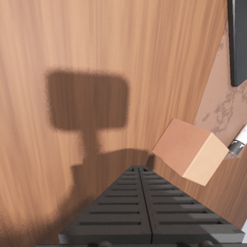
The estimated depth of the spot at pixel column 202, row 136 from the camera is 5.6 in.
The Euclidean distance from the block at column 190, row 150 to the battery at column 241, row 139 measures 8.4 in.
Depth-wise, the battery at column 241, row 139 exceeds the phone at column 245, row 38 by 3.4 in.
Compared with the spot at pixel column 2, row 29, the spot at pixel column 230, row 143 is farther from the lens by 7.6 in.
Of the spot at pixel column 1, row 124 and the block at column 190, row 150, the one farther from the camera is the block at column 190, row 150.
